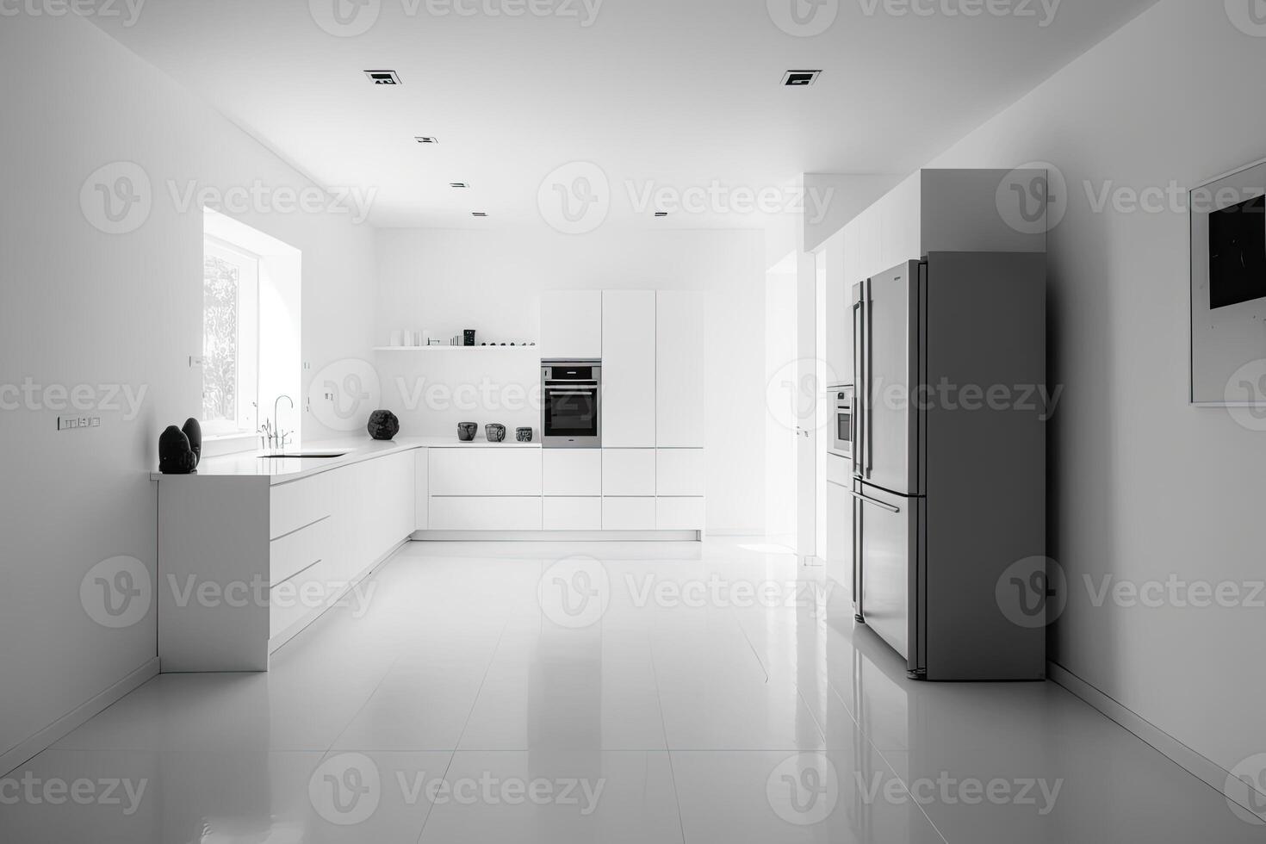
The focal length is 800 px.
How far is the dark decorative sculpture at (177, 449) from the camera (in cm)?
362.9
